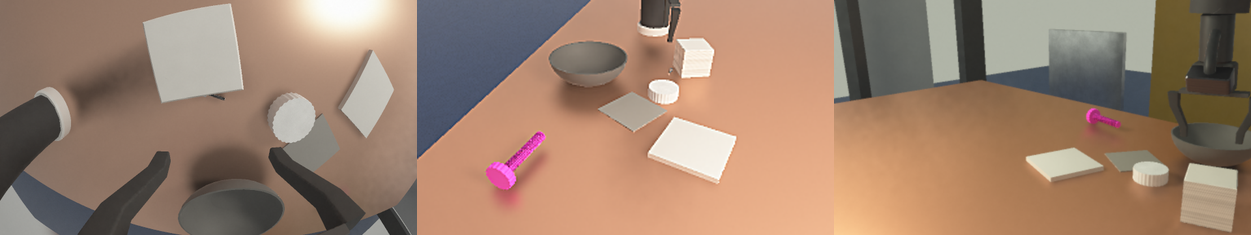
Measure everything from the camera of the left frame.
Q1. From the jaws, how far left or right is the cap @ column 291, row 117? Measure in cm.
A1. 8.8 cm to the right

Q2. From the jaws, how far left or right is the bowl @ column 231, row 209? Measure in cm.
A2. 3.5 cm to the right

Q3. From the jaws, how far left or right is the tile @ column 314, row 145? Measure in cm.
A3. 15.1 cm to the right

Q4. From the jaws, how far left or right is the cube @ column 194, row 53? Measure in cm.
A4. 1.7 cm to the left

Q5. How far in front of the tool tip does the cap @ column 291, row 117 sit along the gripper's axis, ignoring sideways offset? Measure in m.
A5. approx. 0.068 m

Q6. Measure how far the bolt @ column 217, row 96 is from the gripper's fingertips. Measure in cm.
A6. approx. 8.7 cm

